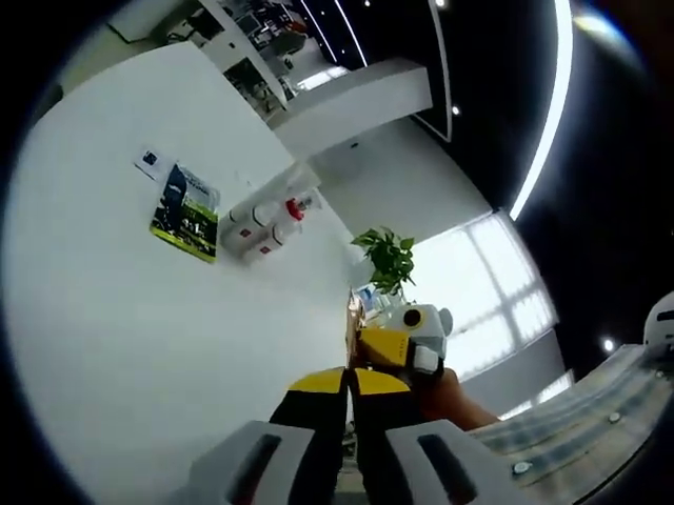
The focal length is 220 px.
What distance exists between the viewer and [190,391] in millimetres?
163

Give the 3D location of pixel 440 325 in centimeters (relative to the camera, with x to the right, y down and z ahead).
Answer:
(11.0, 6.9, 23.9)

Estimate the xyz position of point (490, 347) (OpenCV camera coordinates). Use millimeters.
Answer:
(1645, 931, 2054)

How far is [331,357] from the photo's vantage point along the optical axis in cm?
52.6

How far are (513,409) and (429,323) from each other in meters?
2.88

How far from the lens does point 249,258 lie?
0.36 meters

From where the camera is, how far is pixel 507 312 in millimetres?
2100

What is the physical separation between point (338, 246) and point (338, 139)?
2.13 metres

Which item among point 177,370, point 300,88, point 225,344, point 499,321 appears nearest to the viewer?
point 177,370

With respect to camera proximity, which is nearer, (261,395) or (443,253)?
(261,395)

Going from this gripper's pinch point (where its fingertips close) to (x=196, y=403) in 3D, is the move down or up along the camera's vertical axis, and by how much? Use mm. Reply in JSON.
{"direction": "down", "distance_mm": 95}

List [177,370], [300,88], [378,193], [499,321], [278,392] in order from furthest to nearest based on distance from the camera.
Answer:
[300,88], [378,193], [499,321], [278,392], [177,370]

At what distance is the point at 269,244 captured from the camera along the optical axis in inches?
13.73

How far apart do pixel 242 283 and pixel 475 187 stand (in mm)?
3210

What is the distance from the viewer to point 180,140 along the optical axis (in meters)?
0.28

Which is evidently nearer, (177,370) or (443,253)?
(177,370)

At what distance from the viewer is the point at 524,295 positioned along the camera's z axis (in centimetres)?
207.2

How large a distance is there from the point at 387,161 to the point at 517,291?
2611 millimetres

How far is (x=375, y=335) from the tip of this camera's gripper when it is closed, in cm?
3.1

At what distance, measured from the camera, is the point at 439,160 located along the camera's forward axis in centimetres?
288.3

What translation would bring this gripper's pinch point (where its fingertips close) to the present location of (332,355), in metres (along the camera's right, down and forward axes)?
(-0.036, 0.175, 0.413)

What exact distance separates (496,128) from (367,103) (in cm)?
162.9

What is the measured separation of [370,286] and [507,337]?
6.884ft

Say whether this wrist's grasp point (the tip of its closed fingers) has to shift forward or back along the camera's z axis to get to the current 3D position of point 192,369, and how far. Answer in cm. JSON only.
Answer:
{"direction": "forward", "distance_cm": 5.7}

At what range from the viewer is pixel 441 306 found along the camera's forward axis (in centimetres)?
238.1

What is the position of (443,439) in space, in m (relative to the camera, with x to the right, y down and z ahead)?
(0.027, 0.049, 0.044)

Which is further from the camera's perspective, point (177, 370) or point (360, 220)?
point (360, 220)
